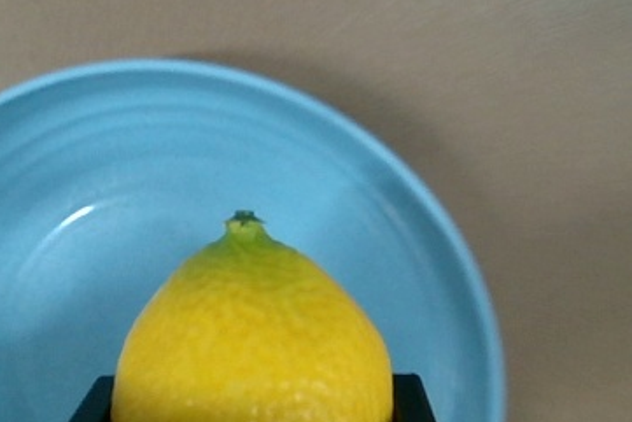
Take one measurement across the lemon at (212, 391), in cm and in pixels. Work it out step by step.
Real span ≈ 5.4 cm
Opposite edges: (114, 391), (391, 391)
Span in the image = 391 - 114 = 277 px
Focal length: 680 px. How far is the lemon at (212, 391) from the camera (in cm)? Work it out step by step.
Depth = focal length · real span / span in the image = 680 · 5.4 / 277 = 13.3 cm
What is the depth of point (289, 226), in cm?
20.4
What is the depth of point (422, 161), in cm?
20.9
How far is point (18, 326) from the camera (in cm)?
21.0
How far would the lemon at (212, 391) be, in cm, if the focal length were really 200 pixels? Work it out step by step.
Depth = focal length · real span / span in the image = 200 · 5.4 / 277 = 3.9 cm
